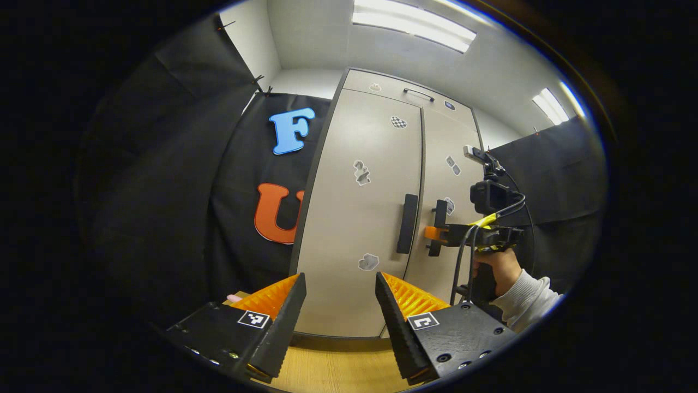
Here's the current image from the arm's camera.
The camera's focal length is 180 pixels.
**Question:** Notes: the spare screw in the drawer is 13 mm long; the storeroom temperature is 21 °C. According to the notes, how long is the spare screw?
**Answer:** The spare screw is 13 mm long.

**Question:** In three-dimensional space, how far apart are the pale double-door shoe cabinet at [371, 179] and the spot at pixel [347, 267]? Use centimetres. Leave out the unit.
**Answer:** 21.7

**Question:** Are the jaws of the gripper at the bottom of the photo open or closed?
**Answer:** Open, with nothing between them

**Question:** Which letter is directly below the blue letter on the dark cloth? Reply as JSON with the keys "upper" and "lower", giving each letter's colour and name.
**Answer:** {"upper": "blue F", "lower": "red U"}

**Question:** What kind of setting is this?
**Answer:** It is an indoor room with white walls, ceiling lights and black cloth hung around a pale cabinet.

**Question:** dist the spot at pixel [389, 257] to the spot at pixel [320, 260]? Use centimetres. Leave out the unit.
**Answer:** 14.6

